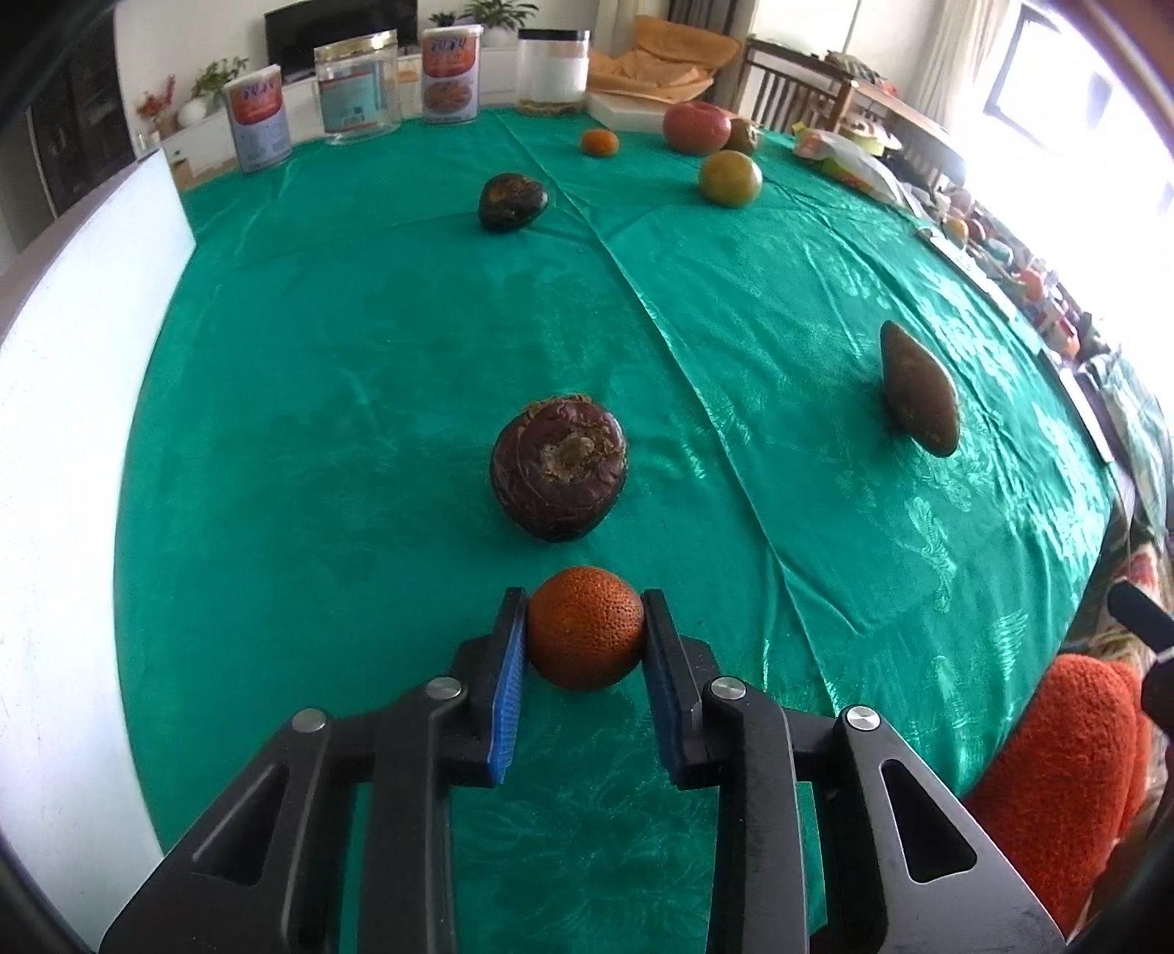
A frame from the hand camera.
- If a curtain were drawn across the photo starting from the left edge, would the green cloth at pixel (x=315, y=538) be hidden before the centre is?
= yes
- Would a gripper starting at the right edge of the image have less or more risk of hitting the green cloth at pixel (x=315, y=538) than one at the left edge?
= less
